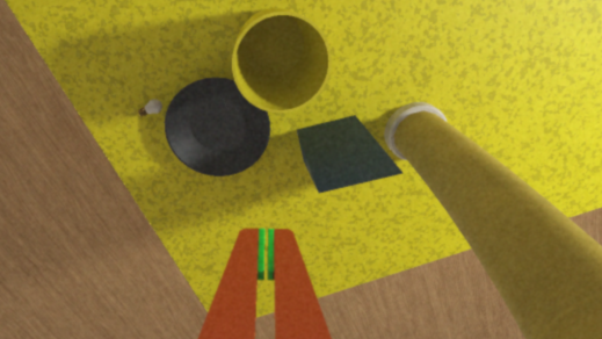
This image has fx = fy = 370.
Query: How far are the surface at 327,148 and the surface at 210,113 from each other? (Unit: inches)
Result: 7.1
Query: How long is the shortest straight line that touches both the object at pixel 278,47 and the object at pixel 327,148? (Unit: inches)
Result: 3.1
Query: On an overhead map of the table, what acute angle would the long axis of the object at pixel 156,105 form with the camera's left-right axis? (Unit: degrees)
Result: 22
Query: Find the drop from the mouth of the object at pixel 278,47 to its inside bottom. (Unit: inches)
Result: 5.5
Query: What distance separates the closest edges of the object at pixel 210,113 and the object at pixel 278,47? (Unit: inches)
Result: 0.6
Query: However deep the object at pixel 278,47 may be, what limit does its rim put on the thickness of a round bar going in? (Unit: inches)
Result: 3.8
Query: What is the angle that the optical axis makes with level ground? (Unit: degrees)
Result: 62
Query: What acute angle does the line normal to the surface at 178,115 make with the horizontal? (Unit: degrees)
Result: 53
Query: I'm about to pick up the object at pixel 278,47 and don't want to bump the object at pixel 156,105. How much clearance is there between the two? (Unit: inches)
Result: 5.1
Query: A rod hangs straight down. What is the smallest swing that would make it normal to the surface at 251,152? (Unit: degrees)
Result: 37
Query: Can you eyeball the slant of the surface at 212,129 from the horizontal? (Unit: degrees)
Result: 0
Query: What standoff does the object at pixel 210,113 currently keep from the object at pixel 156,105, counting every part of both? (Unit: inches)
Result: 0.5
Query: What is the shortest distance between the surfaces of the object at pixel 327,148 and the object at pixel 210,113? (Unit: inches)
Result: 1.6
